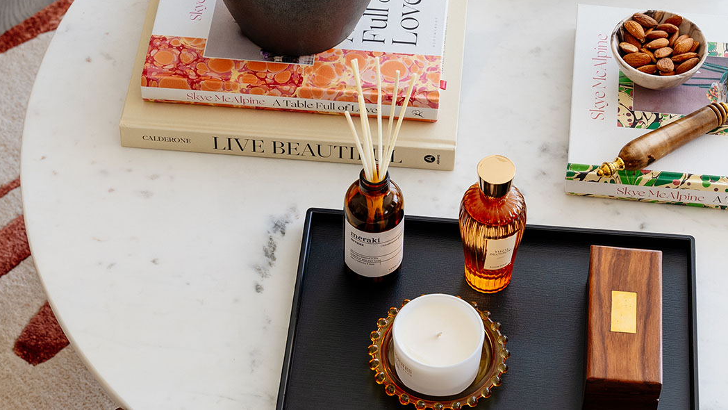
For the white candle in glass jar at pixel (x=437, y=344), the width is 6.7cm.
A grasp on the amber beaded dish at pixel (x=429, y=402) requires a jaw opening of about 10.6cm.
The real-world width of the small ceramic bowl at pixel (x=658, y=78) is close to 8.5cm.
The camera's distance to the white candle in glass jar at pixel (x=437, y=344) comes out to 97.9cm.
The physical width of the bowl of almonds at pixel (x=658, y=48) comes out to 8.4cm.
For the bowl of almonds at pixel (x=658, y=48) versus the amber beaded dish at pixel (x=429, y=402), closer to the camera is the amber beaded dish.
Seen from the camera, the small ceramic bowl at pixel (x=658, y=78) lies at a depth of 114.9cm.
